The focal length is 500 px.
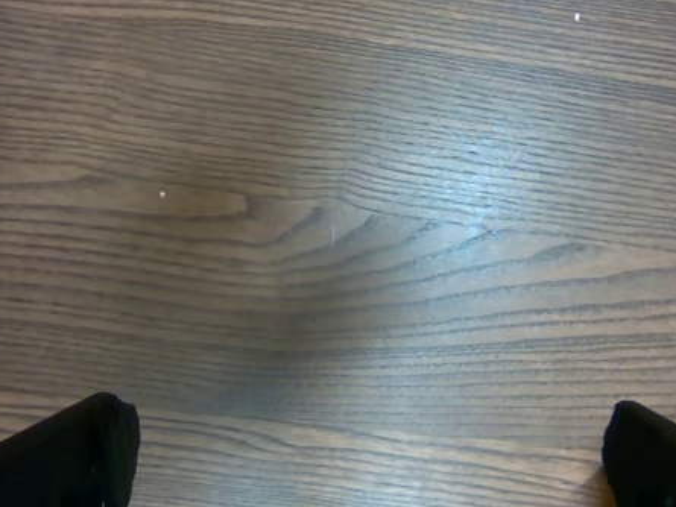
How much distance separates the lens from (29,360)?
10.80 inches

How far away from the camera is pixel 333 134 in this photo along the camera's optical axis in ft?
0.856

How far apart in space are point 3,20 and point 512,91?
26.5 centimetres

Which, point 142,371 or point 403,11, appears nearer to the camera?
point 403,11

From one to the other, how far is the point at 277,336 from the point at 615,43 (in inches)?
9.54

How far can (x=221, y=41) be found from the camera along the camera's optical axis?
0.257m

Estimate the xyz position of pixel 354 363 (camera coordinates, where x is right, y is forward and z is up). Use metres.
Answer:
(0.010, 0.273, -0.061)

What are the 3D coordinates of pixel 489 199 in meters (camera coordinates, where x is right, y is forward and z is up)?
(0.083, 0.264, 0.029)

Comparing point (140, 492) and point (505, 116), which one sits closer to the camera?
point (505, 116)

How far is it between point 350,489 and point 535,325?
0.459ft

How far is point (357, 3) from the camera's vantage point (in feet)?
0.834

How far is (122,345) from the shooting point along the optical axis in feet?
0.896

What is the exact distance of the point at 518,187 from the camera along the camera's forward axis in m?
0.263

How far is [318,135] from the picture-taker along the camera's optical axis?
0.856 feet

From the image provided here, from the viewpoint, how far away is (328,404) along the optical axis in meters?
0.276

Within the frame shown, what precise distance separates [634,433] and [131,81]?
10.46 inches

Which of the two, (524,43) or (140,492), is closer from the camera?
(524,43)

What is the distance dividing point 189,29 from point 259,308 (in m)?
0.150

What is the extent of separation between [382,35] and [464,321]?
6.27 inches

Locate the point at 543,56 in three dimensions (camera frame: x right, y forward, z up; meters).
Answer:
(0.110, 0.256, 0.105)

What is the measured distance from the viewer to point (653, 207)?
10.35 inches
